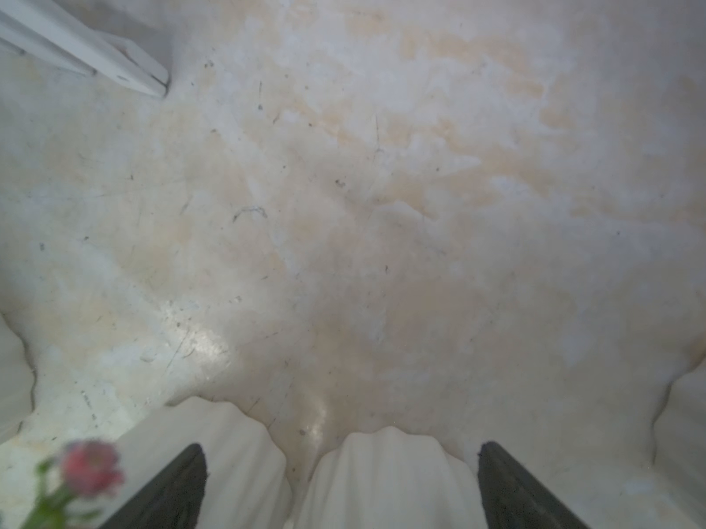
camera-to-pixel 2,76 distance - 0.139 metres
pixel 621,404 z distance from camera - 0.130 metres
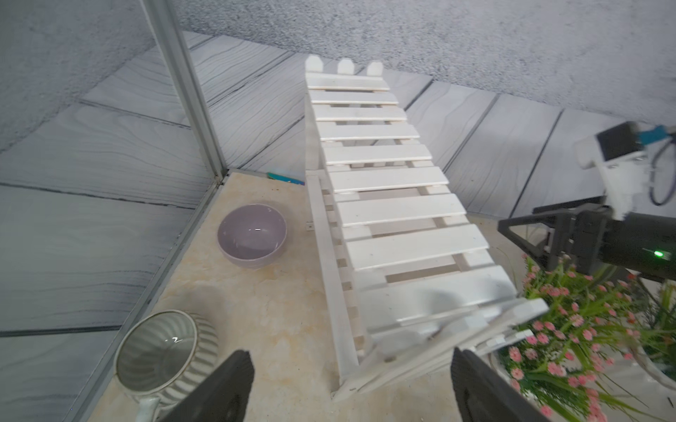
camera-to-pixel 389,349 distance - 0.121 metres
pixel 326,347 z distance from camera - 0.367 metres
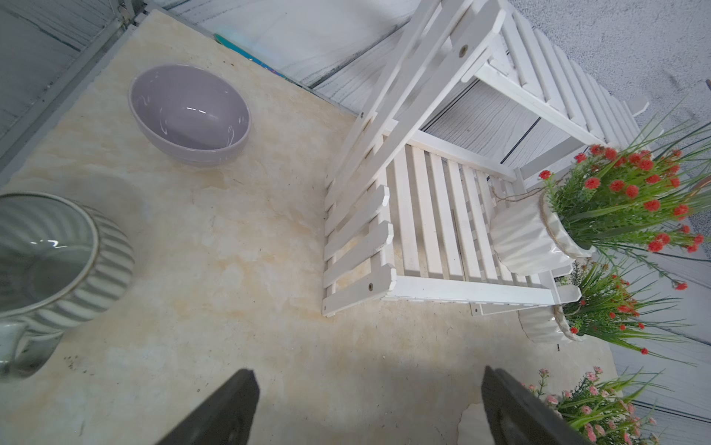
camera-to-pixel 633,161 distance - 0.214 metres
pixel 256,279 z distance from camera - 0.308 metres
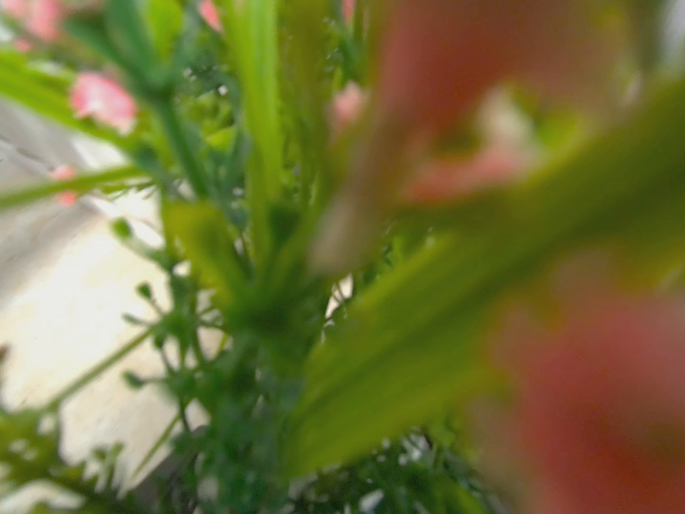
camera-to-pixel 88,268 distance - 0.182 metres
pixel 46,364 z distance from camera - 0.154 metres
